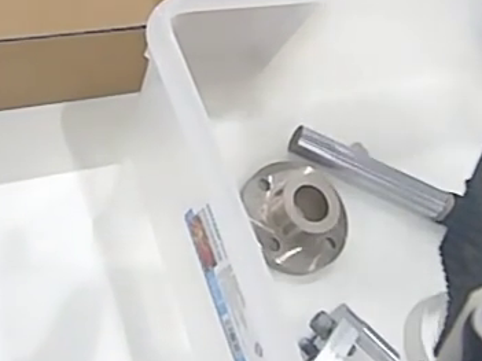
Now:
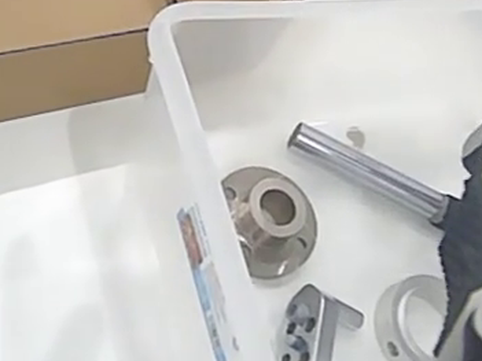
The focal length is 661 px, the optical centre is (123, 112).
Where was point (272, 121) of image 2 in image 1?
[275, 120]
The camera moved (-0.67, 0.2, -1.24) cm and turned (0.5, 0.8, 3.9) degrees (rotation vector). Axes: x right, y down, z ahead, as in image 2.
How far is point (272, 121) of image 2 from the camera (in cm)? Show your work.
Match in image 1: (275, 120)
Lens distortion: small
Corrected for the turn = (275, 120) rotated by (-0.5, -0.8, -3.9) degrees = (266, 116)
Shift in x = 266 − 272 = -6 px, too small to triangulate
Depth ≈ 35.7 cm
